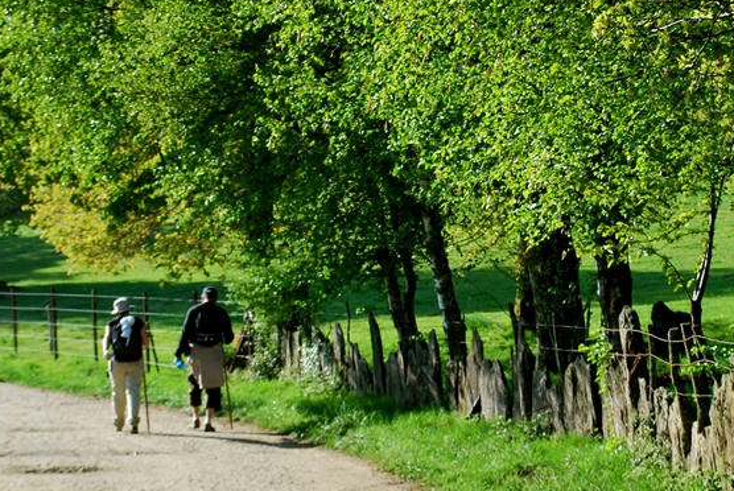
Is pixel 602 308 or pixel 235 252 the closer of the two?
pixel 602 308

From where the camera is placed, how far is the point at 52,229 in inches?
1211

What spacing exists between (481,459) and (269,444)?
4176 millimetres

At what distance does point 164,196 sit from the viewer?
2314 centimetres

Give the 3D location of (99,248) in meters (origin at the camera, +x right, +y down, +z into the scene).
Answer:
(-6.30, 0.08, 29.22)

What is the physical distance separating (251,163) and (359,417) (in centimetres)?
473

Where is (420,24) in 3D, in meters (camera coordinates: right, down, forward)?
(0.53, -2.20, 12.19)

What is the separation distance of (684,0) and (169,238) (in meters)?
18.3

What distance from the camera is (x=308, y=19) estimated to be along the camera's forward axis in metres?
15.4

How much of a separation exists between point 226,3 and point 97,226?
11.6 meters

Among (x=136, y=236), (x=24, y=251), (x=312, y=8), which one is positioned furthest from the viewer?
(x=24, y=251)

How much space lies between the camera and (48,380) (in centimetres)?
2337

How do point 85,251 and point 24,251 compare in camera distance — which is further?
point 24,251

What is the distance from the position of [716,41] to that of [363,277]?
8.85 meters

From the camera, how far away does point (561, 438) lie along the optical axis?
12.1m

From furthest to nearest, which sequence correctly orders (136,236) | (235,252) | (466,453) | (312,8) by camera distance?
1. (136,236)
2. (235,252)
3. (312,8)
4. (466,453)

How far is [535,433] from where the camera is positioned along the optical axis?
41.6 ft

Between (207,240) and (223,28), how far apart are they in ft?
26.5

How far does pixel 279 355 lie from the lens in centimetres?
2090

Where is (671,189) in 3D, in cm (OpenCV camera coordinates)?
(274, -50, 1094)

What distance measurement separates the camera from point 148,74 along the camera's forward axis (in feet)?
61.2

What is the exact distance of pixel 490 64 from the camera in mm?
11505

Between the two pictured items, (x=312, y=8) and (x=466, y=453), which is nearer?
(x=466, y=453)
